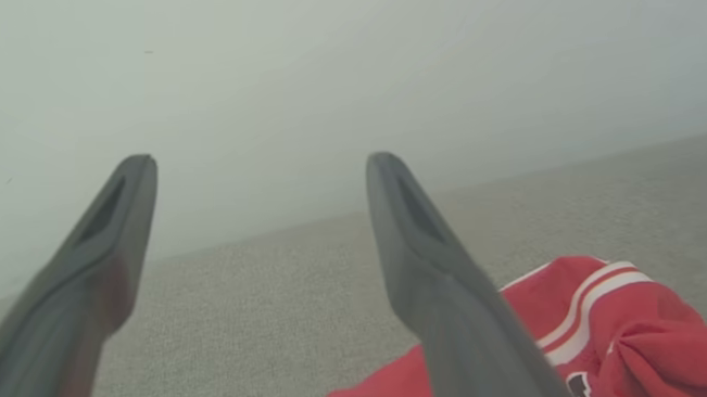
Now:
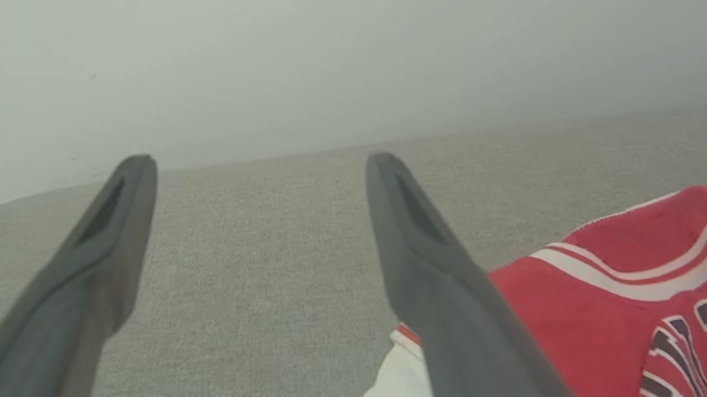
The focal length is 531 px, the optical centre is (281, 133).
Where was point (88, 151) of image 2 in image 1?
[9, 258]
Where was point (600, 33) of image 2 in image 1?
[492, 98]
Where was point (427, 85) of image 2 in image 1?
[342, 160]
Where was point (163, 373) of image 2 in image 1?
out of view
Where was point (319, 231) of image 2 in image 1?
[233, 332]
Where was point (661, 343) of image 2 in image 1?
out of view
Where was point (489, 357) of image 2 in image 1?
on the gripper
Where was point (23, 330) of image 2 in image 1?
on the gripper
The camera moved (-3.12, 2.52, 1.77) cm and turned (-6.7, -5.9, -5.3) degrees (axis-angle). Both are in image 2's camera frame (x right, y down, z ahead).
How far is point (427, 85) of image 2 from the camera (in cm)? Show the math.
In image 1: (342, 160)
Lens distortion: small
With the camera's turn undone = (342, 160) rotated by (6.7, 5.9, 5.3) degrees = (398, 106)
Parallax in x = 398 − 427 = -29 px
Pixels from centre = 398 − 281 = 117 px
Depth = (focal length × move right − pixels from centre × move ahead) / parallax = (531 × (-3.12) − 117 × 1.77) / (-29) = (-1656.72 − 207.09) / (-29) = -1863.81 / (-29) = 64.3 cm
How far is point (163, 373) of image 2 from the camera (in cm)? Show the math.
In image 1: out of view, so can't triangulate
Estimated depth ≈ 27.6 cm
